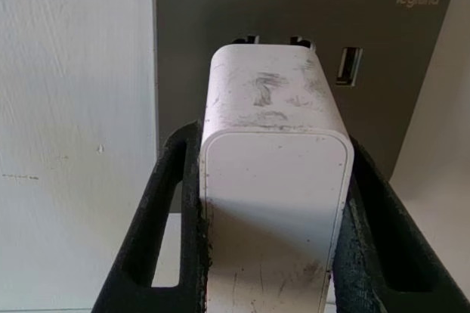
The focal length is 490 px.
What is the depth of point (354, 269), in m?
0.091
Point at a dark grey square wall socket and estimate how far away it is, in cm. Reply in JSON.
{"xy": [362, 14], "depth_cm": 15.0}
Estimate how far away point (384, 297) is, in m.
0.078
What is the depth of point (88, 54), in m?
0.159
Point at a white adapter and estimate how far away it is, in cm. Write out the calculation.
Location: (275, 147)
Opposite edges: (200, 184), (347, 191)
Apparent size = √((347 − 200)² + (191 − 184)²) = 147 px
Actual size ≈ 3.0 cm
Distance from the camera = focal length × actual size / apparent size = 490 × 3.0 / 147 = 10.0 cm
